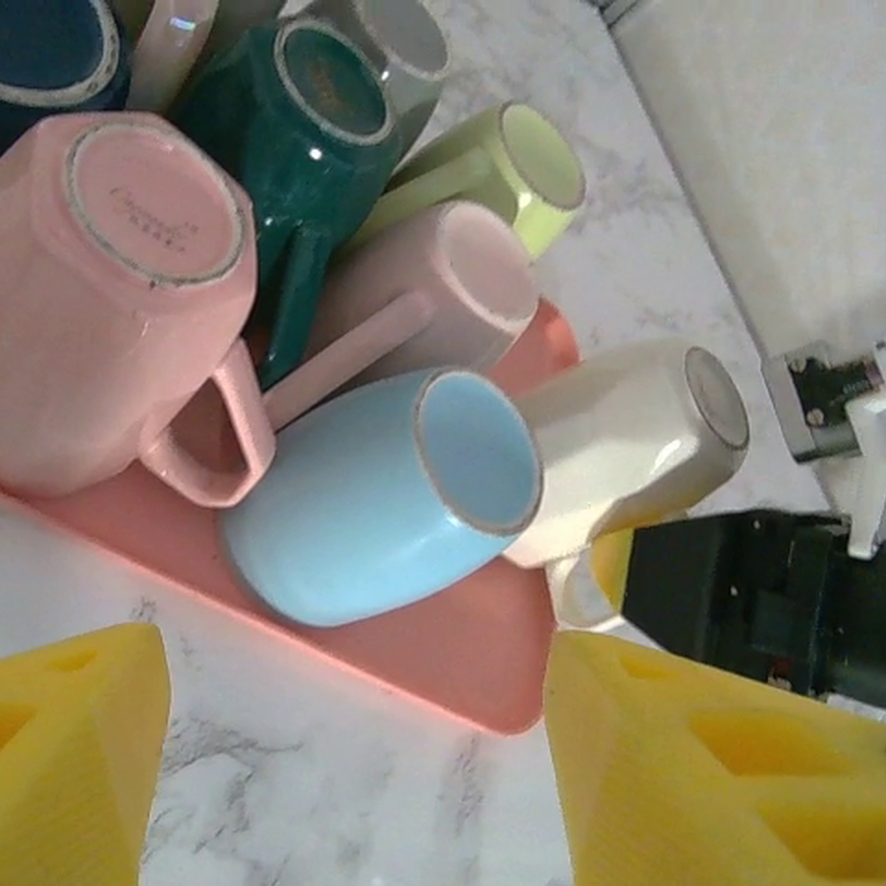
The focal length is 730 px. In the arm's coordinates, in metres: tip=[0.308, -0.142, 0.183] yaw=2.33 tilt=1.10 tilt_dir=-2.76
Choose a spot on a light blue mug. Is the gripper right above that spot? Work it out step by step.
Light blue mug: at (410, 478)
Going straight down, the gripper lands at: (31, 734)
Offset right in the picture ≈ 0.069 m
Offset up in the picture ≈ 0.070 m
Picture right, in the arm's axes = (cos(yaw), sin(yaw)) = (cos(2.33), sin(2.33)) = (-0.688, 0.725)
Picture up, in the arm's axes = (-sin(yaw), cos(yaw)) = (-0.725, -0.688)
Move = offset right × picture right + offset up × picture up = 0.069 × (-0.688, 0.725) + 0.070 × (-0.725, -0.688) = (-0.098, 0.002) m
Target = tip + move = (0.308, -0.142) + (-0.098, 0.002) = (0.210, -0.140) m
Length of the move = √((-0.098)² + 0.002²) = 0.098 m
Lined up (within 0.02 m)? 0.098 ≥ 0.02, so no
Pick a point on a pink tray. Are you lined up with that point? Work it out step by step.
Pink tray: at (462, 650)
Going straight down, the gripper lands at: (31, 734)
Offset right in the picture ≈ 0.181 m
Offset up in the picture ≈ 0.046 m
Picture right, in the arm's axes = (cos(yaw), sin(yaw)) = (cos(2.33), sin(2.33)) = (-0.688, 0.725)
Picture up, in the arm's axes = (-sin(yaw), cos(yaw)) = (-0.725, -0.688)
Move = offset right × picture right + offset up × picture up = 0.181 × (-0.688, 0.725) + 0.046 × (-0.725, -0.688) = (-0.158, 0.100) m
Target = tip + move = (0.308, -0.142) + (-0.158, 0.100) = (0.150, -0.042) m
Length of the move = √((-0.158)² + 0.100²) = 0.187 m
Lined up (within 0.02 m)? 0.187 ≥ 0.02, so no
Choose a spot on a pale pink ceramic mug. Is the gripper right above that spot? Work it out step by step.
Pale pink ceramic mug: at (89, 294)
Going straight down, the gripper lands at: (31, 734)
Offset right in the picture ≈ -0.031 m (as if seen from straight overhead; perspective puts the point's pixel right of the landing spot)
Offset up in the picture ≈ 0.086 m
Picture right, in the arm's axes = (cos(yaw), sin(yaw)) = (cos(2.33), sin(2.33)) = (-0.688, 0.725)
Picture up, in the arm's axes = (-sin(yaw), cos(yaw)) = (-0.725, -0.688)
Move = offset right × picture right + offset up × picture up = -0.031 × (-0.688, 0.725) + 0.086 × (-0.725, -0.688) = (-0.041, -0.082) m
Target = tip + move = (0.308, -0.142) + (-0.041, -0.082) = (0.267, -0.224) m
Length of the move = √((-0.041)² + (-0.082)²) = 0.092 m
Lined up (within 0.02 m)? 0.092 ≥ 0.02, so no
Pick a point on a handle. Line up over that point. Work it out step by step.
Handle: at (209, 488)
Going straight down, the gripper lands at: (31, 734)
Offset right in the picture ≈ 0.039 m
Offset up in the picture ≈ 0.084 m
Picture right, in the arm's axes = (cos(yaw), sin(yaw)) = (cos(2.33), sin(2.33)) = (-0.688, 0.725)
Picture up, in the arm's axes = (-sin(yaw), cos(yaw)) = (-0.725, -0.688)
Move = offset right × picture right + offset up × picture up = 0.039 × (-0.688, 0.725) + 0.084 × (-0.725, -0.688) = (-0.088, -0.030) m
Target = tip + move = (0.308, -0.142) + (-0.088, -0.030) = (0.220, -0.172) m
Length of the move = √((-0.088)² + (-0.030)²) = 0.093 m
Lined up before moving (within 0.02 m)? 0.093 ≥ 0.02, so no
